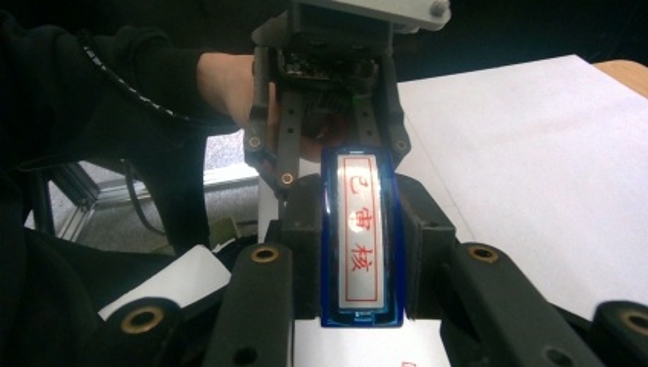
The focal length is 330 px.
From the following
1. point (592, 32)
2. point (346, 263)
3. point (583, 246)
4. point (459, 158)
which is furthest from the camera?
point (592, 32)

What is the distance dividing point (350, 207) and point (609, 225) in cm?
33.1

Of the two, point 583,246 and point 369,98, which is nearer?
point 369,98

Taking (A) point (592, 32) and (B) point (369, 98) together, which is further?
(A) point (592, 32)

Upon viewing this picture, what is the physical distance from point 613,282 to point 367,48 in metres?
0.279

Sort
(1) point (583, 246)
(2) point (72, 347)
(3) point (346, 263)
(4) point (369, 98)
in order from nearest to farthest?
(3) point (346, 263) < (4) point (369, 98) < (2) point (72, 347) < (1) point (583, 246)

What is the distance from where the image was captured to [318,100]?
16.9 cm

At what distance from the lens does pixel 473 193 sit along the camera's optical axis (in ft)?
1.115

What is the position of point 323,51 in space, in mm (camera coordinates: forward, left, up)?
(149, 0, 59)

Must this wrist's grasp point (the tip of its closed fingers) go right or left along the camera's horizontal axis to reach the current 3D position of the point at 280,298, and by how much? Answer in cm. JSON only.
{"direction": "left", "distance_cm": 1.6}

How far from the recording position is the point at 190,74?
24.9 cm

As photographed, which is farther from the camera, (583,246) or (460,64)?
(460,64)

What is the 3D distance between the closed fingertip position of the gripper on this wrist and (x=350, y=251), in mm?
33

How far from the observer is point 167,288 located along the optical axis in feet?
1.037

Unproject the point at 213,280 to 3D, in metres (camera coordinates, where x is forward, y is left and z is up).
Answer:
(0.326, 0.109, -0.096)

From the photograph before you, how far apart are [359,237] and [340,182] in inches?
0.63

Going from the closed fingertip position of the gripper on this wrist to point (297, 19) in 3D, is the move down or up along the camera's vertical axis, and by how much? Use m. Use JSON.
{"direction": "up", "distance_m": 0.071}

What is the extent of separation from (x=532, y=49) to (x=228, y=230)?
1.164 meters

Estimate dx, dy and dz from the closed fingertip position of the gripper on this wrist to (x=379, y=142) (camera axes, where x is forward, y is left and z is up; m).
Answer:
(0.052, -0.019, 0.026)

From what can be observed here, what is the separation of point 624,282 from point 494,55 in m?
1.004

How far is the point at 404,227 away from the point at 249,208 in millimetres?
1225

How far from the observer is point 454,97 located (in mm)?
463

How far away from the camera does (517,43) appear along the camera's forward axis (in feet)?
3.468

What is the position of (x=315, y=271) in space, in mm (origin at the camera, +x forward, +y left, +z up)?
(76, 2, -20)

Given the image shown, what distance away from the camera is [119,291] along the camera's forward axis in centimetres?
31.1

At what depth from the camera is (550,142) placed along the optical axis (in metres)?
0.380

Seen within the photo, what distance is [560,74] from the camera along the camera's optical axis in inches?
18.72
